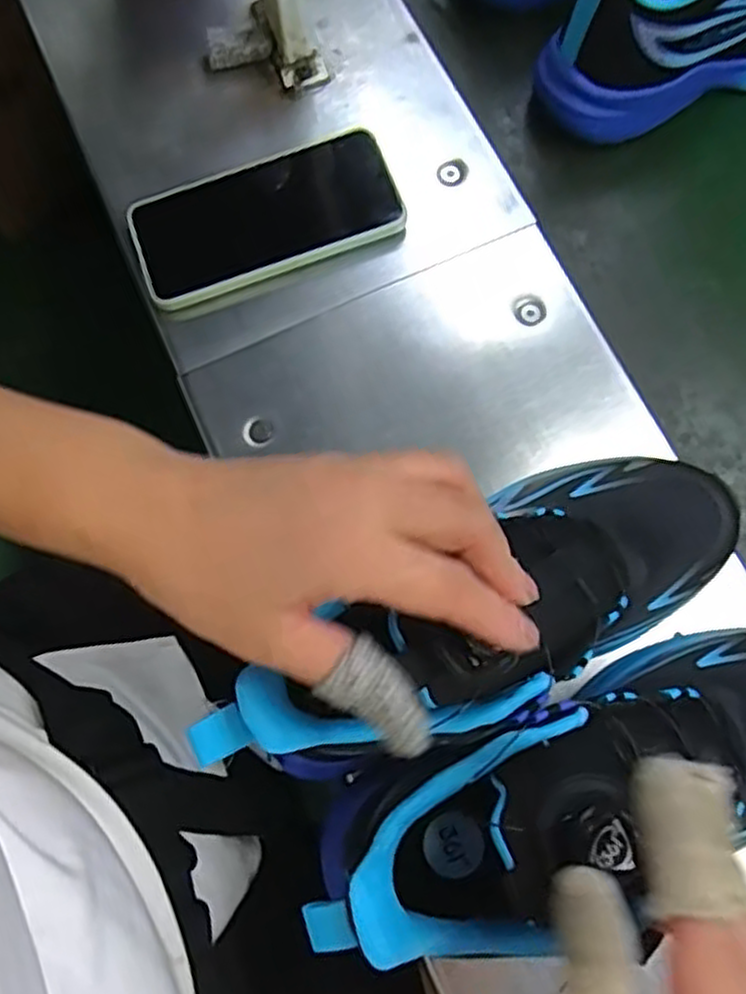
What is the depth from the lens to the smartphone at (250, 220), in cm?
46.8
